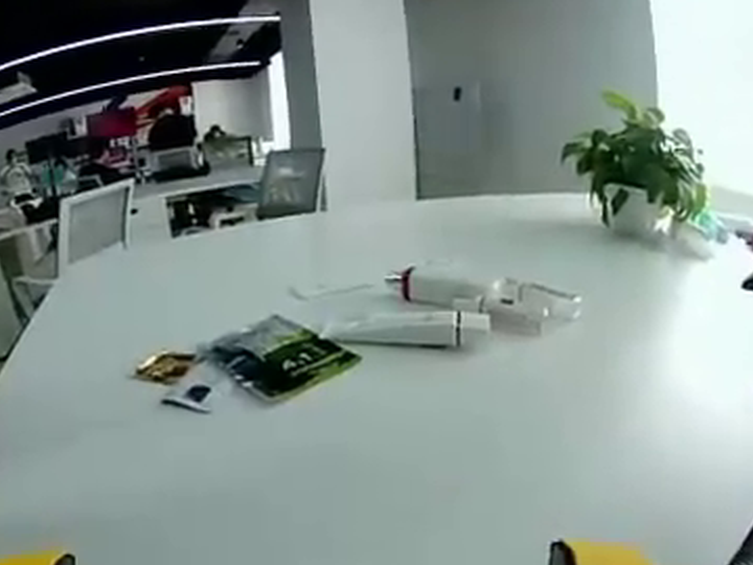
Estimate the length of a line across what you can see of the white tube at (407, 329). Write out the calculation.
Real span ≈ 18.7 cm
Endpoints: (325, 329), (490, 329)
Apparent span = 490 - 325 = 165 px
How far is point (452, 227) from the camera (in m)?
0.937
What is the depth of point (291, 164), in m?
2.209
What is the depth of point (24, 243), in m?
2.292
